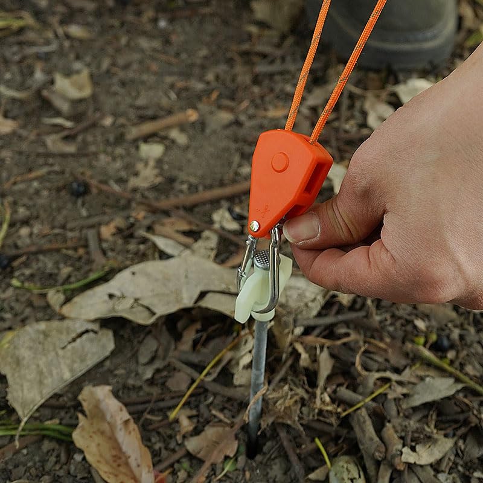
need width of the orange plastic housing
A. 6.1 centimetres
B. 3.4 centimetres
B
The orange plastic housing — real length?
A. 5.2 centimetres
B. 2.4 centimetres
A
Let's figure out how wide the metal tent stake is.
0.6 centimetres
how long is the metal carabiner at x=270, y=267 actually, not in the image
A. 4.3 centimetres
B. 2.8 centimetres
A
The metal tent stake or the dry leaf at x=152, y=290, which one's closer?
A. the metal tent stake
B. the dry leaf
A
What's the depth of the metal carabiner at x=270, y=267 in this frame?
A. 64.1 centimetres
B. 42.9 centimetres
B
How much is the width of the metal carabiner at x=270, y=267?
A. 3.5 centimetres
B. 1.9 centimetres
B
